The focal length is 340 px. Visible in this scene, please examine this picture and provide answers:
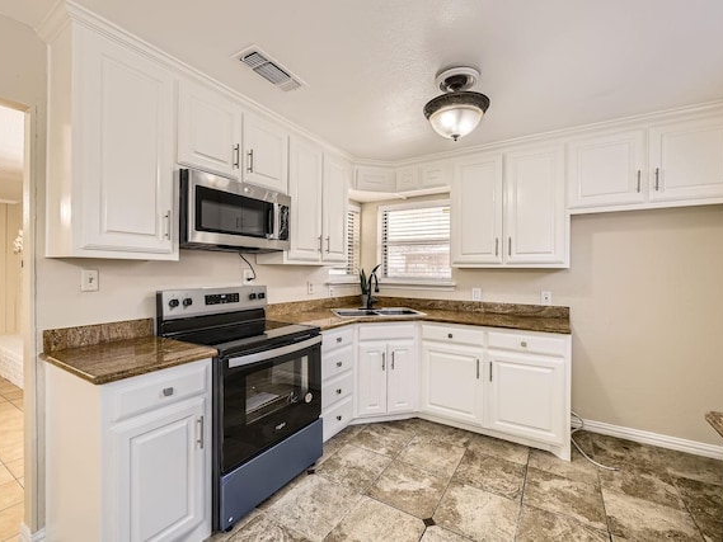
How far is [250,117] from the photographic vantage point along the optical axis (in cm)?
231

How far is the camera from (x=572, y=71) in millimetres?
1864

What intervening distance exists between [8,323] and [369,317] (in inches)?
230

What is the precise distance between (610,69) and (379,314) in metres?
2.39

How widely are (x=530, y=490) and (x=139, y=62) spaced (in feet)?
10.5

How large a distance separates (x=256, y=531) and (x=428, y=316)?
1.85 m

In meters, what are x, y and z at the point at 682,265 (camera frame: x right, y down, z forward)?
(2.38, -0.04, 2.44)

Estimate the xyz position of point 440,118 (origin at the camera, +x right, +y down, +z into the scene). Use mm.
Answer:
(451, -869, 1922)

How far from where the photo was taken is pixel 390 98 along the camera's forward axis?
2.20 meters

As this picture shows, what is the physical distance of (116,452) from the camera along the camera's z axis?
1.34m

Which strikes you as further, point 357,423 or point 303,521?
point 357,423

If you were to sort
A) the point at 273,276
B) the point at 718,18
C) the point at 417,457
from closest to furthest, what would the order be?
the point at 718,18
the point at 417,457
the point at 273,276

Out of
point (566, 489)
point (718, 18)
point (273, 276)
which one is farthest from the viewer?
point (273, 276)

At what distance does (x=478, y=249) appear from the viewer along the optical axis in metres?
2.96

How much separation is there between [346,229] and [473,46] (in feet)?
6.05

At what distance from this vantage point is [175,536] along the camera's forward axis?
1.52 m

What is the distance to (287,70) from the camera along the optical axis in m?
1.94

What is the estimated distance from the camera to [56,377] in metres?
1.60

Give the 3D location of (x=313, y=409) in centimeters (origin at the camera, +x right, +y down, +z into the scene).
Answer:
(-31, 91, 224)

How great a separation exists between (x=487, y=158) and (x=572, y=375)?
199 cm

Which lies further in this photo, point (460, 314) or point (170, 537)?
point (460, 314)

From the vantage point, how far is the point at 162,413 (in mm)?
1476

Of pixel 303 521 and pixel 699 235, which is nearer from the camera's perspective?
pixel 303 521
